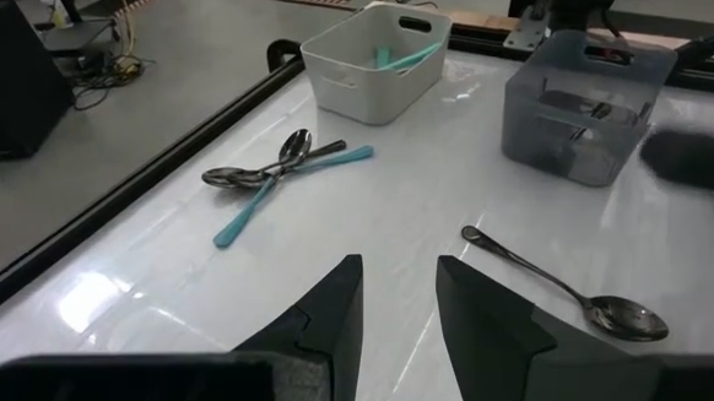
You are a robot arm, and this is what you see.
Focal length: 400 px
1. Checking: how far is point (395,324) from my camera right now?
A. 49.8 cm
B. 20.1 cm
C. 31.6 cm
C
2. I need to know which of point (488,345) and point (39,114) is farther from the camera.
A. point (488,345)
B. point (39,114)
B
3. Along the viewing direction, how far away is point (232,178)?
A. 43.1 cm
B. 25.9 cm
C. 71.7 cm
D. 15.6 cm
A
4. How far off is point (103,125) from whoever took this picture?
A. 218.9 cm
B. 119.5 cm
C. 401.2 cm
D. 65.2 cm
A
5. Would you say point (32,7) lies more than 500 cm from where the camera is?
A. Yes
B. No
B
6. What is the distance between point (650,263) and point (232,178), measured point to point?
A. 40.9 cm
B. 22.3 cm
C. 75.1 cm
A
